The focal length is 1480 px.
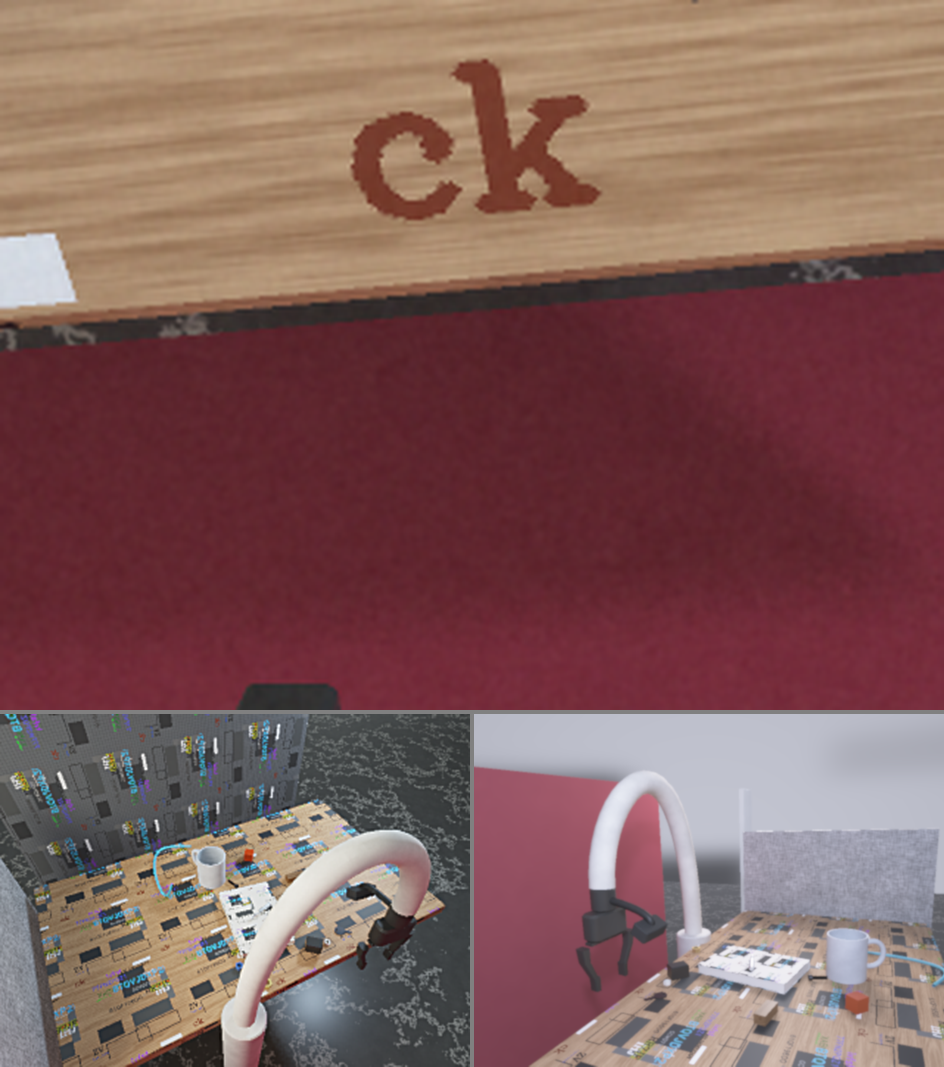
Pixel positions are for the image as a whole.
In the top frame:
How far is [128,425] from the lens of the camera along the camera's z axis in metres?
0.855

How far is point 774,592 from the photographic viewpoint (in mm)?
613

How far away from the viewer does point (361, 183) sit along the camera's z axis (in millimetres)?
134

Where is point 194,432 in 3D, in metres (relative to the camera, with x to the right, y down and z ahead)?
(-0.151, 0.043, 0.834)

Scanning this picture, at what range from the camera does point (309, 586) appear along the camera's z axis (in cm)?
67.9

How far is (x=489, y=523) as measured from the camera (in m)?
0.700

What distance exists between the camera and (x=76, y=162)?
13.7 cm

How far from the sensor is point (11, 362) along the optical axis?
959 mm

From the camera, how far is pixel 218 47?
13.0 cm

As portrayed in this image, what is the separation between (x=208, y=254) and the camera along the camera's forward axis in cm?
13.9
